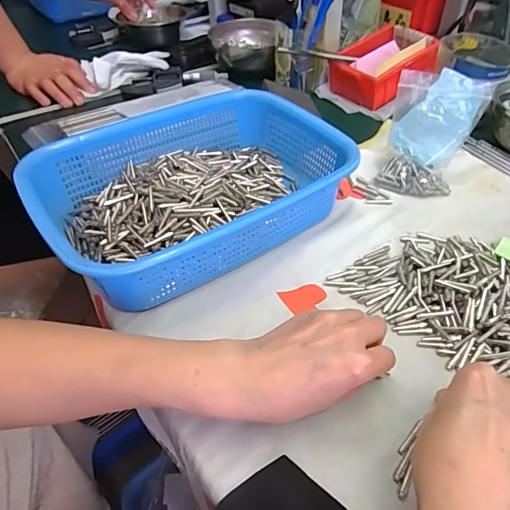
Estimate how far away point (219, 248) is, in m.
0.39
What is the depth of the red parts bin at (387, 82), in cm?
64.4
